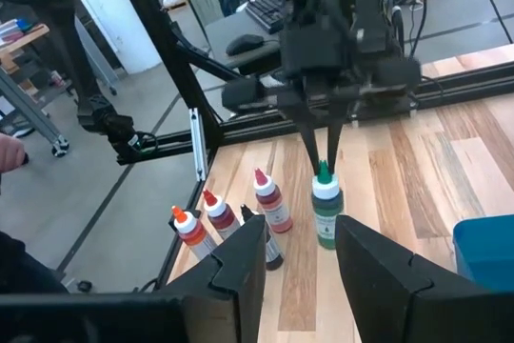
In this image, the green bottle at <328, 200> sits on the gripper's right.
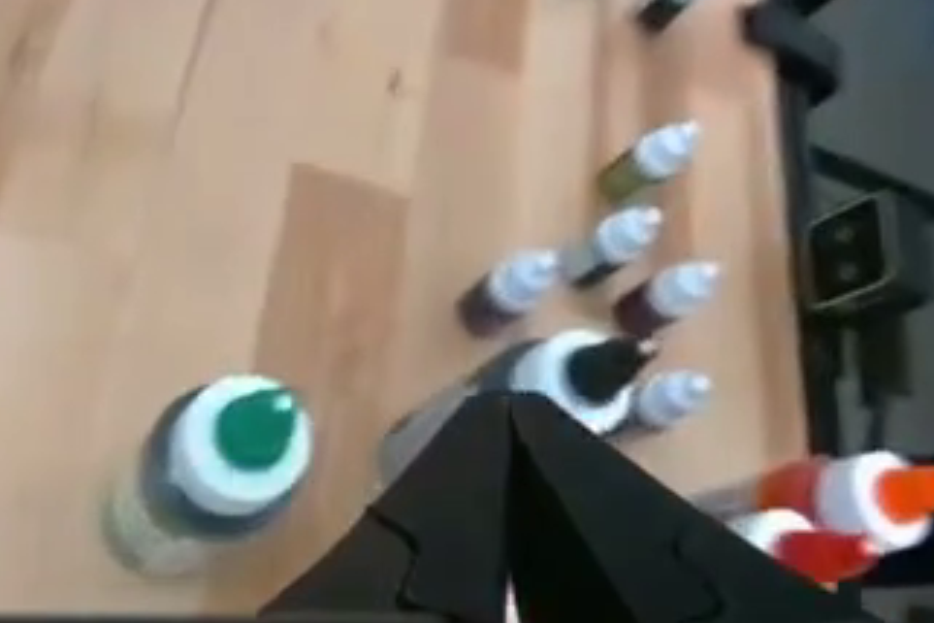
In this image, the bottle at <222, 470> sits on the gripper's left.
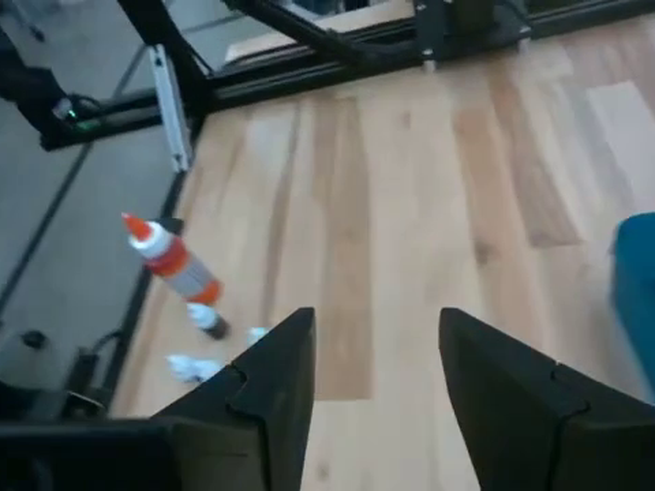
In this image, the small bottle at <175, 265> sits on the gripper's left.
